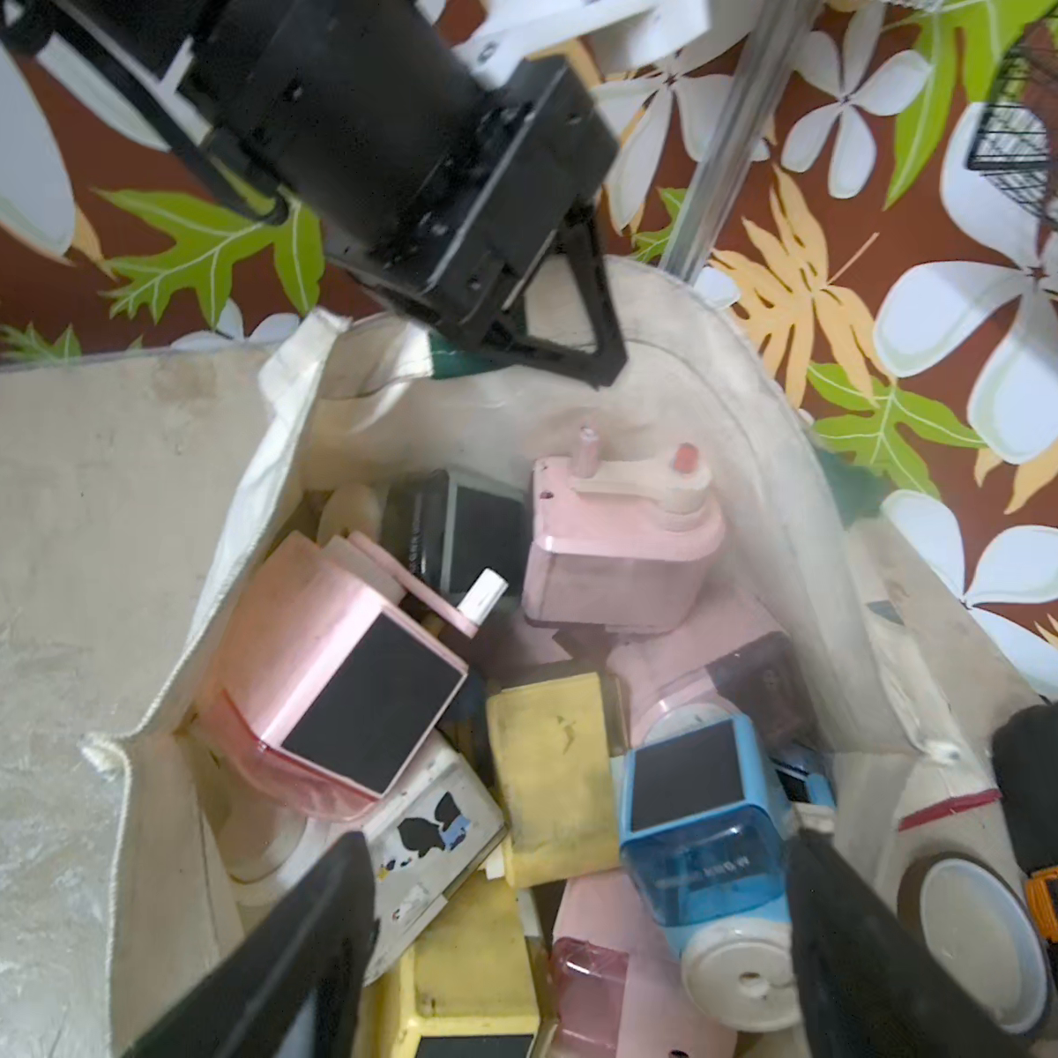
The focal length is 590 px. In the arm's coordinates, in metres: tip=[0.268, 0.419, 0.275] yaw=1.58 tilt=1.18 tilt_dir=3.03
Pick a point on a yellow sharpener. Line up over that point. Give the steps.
Yellow sharpener: pixel (552, 759)
Spot straight below the gripper: (450, 974)
Offset right in the image ≈ 0.031 m
Offset up in the image ≈ 0.070 m
Image right, in the arm's axes = (cos(yaw), sin(yaw)) = (cos(1.58), sin(1.58)) = (-0.009, 1.000)
Image up, in the arm's axes = (-sin(yaw), cos(yaw)) = (-1.000, -0.009)
Move = offset right · image right + offset up · image up = 0.031 · (-0.009, 1.000) + 0.070 · (-1.000, -0.009) = (-0.070, 0.030) m
New position = tip + move = (0.268, 0.419) + (-0.070, 0.030) = (0.198, 0.449) m
Length of the move = √((-0.070)² + 0.030²) = 0.076 m
Already lined up (within 0.02 m)? 0.076 ≥ 0.02, so no
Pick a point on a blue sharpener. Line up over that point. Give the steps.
Blue sharpener: pixel (696, 808)
Spot straight below the gripper: (450, 974)
Offset right in the image ≈ 0.072 m
Offset up in the image ≈ 0.042 m
Image right, in the arm's axes = (cos(yaw), sin(yaw)) = (cos(1.58), sin(1.58)) = (-0.009, 1.000)
Image up, in the arm's axes = (-sin(yaw), cos(yaw)) = (-1.000, -0.009)
Move = offset right · image right + offset up · image up = 0.072 · (-0.009, 1.000) + 0.042 · (-1.000, -0.009) = (-0.043, 0.072) m
New position = tip + move = (0.268, 0.419) + (-0.043, 0.072) = (0.225, 0.491) m
Length of the move = √((-0.043)² + 0.072²) = 0.084 m
Already lined up (within 0.02 m)? 0.084 ≥ 0.02, so no
